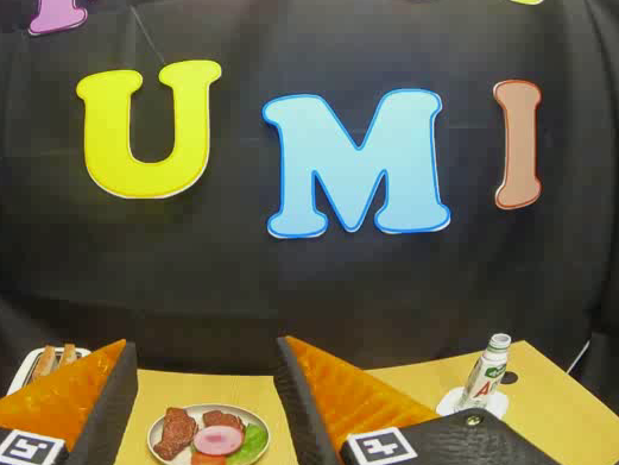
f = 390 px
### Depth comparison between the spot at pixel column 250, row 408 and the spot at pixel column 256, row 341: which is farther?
the spot at pixel column 256, row 341

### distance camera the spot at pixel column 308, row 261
787mm

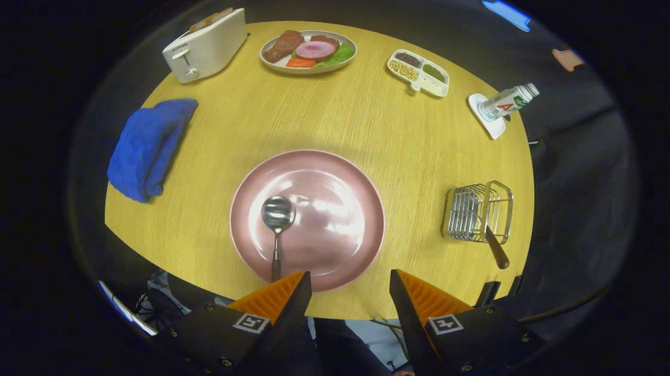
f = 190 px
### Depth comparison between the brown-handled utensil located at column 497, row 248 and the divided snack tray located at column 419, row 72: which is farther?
the divided snack tray

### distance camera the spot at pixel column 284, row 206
249mm

